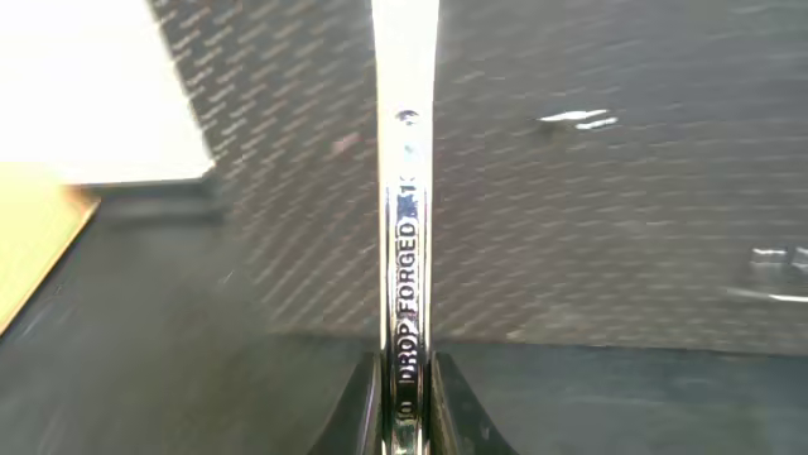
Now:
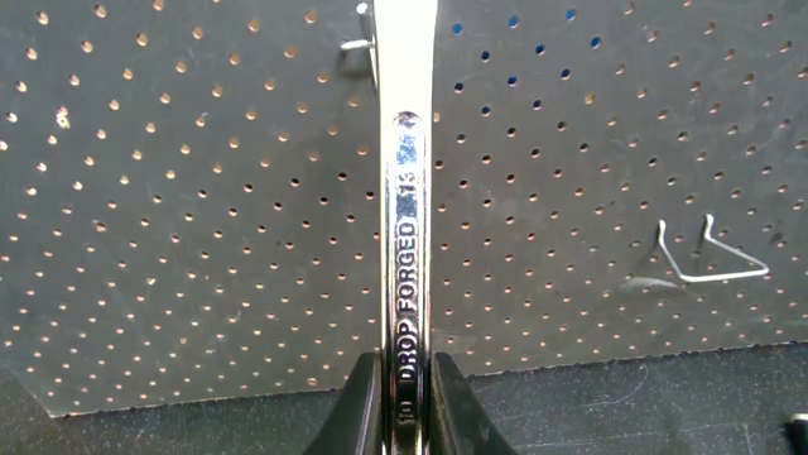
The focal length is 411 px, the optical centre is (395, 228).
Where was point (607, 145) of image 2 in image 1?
[727, 192]
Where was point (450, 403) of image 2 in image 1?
on the gripper
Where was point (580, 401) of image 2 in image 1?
[668, 376]
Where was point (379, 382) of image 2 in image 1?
on the gripper
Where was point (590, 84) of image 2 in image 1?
[720, 148]
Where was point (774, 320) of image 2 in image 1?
out of view
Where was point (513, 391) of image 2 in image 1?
[613, 361]
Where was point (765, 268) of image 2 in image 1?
out of view
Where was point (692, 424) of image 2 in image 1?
[764, 407]
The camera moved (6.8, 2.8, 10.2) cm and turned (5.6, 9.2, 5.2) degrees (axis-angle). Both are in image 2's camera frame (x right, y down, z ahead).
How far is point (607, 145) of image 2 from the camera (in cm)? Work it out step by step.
Match in image 1: (727, 192)
Lens distortion: small
Without the rotation = (727, 192) rotated by (-5.6, -9.2, -5.2) degrees = (626, 210)
Parallax in y = 210 − 145 = 65 px
Pixels from centre = 210 − 228 = -18 px
Depth = (focal length × move down − pixels from centre × move ahead) ÷ parallax = (411 × 2.8 − (-18) × 10.2) ÷ 65 = (1150.8 − (-183.6)) ÷ 65 = 1334.4 ÷ 65 = 20.5 cm
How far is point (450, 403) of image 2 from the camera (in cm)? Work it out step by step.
Match in image 1: it moves with the camera, so can't triangulate
Estimated depth ≈ 6.8 cm
